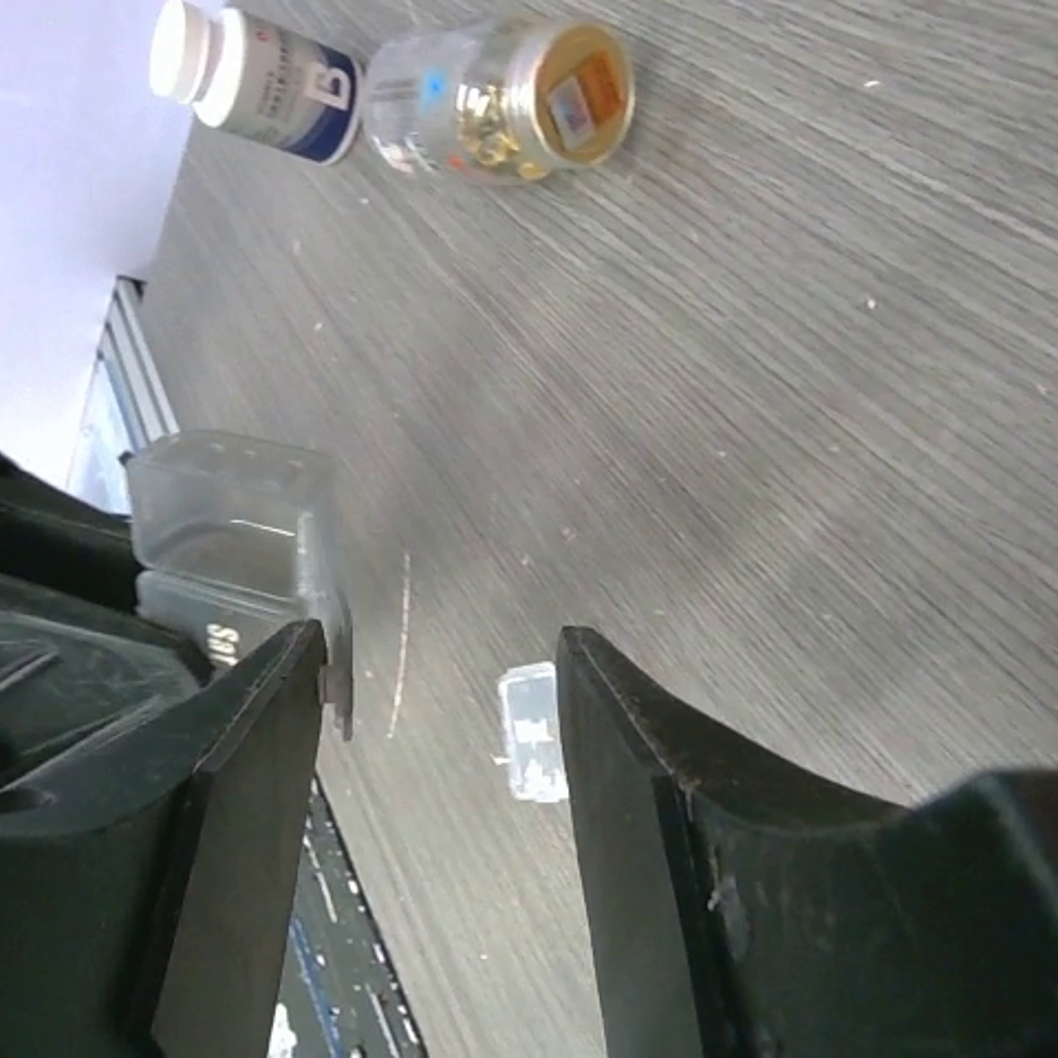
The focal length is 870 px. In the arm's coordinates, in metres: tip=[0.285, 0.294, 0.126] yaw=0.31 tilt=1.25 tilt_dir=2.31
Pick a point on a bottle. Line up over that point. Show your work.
Bottle: pixel (499, 100)
Spot straight below the gripper: (793, 656)
Error right in the picture ≈ -0.053 m
Error up in the picture ≈ 0.165 m
Picture right, in the arm's axes = (cos(yaw), sin(yaw)) = (cos(0.31), sin(0.31)) = (0.952, 0.305)
Picture up, in the arm's axes = (-sin(yaw), cos(yaw)) = (-0.305, 0.952)
Move = error right * picture right + error up * picture up = -0.053 * (0.952, 0.305) + 0.165 * (-0.305, 0.952) = (-0.101, 0.141) m
Target = tip + move = (0.285, 0.294) + (-0.101, 0.141) = (0.184, 0.435) m
Length of the move = sqrt((-0.101)^2 + 0.141^2) = 0.173 m
Lined up to begin with (within 0.02 m)? 0.173 >= 0.02, so no
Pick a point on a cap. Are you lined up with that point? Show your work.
Cap: pixel (190, 38)
Spot straight below the gripper: (793, 656)
Error right in the picture ≈ -0.198 m
Error up in the picture ≈ 0.260 m
Picture right, in the arm's axes = (cos(yaw), sin(yaw)) = (cos(0.31), sin(0.31)) = (0.952, 0.305)
Picture up, in the arm's axes = (-sin(yaw), cos(yaw)) = (-0.305, 0.952)
Move = error right * picture right + error up * picture up = -0.198 * (0.952, 0.305) + 0.260 * (-0.305, 0.952) = (-0.268, 0.187) m
Target = tip + move = (0.285, 0.294) + (-0.268, 0.187) = (0.017, 0.481) m
Length of the move = sqrt((-0.268)^2 + 0.187^2) = 0.327 m
Lined up (within 0.02 m)? 0.327 >= 0.02, so no
